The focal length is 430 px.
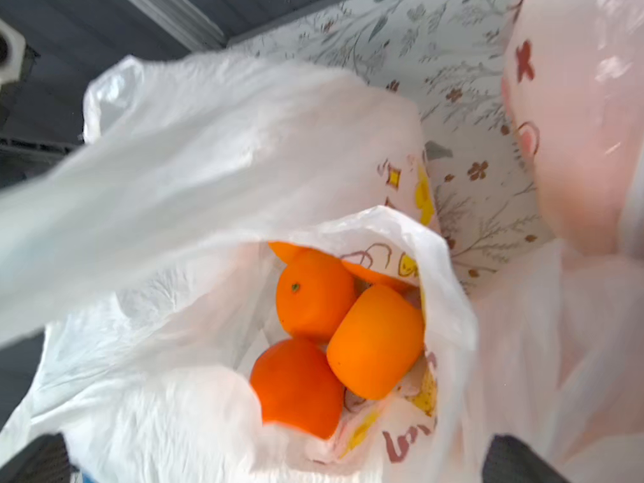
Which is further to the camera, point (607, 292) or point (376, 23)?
point (376, 23)

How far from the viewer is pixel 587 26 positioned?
20.4 centimetres

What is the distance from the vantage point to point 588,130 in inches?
8.65

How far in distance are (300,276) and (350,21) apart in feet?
1.087

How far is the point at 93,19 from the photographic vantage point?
646mm

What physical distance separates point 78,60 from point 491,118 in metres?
0.620

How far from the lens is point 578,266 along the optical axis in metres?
0.199

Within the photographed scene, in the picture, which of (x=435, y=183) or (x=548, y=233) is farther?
(x=435, y=183)

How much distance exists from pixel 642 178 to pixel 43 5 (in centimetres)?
75.2

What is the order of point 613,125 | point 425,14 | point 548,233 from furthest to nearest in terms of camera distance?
point 425,14 → point 548,233 → point 613,125

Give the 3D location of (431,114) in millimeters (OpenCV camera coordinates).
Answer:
(99, -112, 405)

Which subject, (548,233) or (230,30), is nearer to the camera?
(548,233)

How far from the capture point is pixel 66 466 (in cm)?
9.4

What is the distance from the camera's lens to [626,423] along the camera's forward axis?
150 millimetres

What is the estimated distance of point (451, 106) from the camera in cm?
39.5

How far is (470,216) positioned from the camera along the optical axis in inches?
13.73

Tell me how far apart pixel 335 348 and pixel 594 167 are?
0.180 metres

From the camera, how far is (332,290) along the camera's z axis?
1.184 feet

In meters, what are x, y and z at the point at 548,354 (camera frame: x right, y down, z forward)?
(0.081, 0.038, 0.167)

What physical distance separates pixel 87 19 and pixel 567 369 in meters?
0.765

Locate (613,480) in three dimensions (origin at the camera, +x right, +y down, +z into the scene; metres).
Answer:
(0.085, 0.066, 0.141)

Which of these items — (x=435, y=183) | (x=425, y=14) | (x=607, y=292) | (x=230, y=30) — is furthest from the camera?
(x=230, y=30)

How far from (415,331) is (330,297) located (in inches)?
3.19
